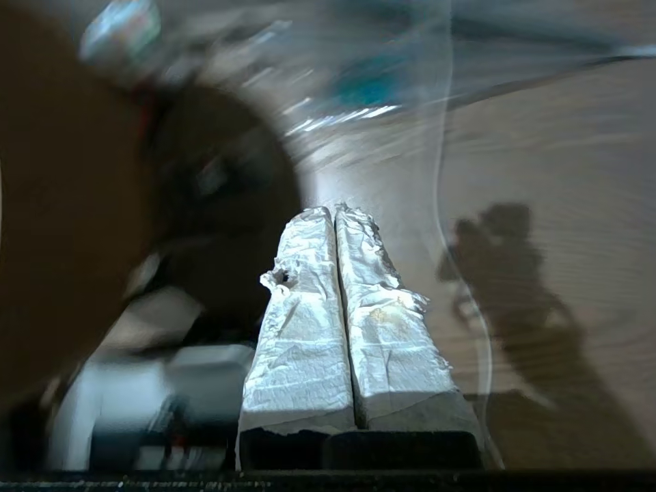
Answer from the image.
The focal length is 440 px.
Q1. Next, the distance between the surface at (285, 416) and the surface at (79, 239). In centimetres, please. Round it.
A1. 28 centimetres.

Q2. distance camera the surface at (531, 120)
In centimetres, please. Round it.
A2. 76 centimetres.

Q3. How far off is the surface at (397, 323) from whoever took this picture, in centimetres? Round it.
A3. 9 centimetres.

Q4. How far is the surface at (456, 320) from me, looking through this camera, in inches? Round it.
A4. 33 inches.

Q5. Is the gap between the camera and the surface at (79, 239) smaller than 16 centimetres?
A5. No.

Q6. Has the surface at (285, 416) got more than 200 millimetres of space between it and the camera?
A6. No.

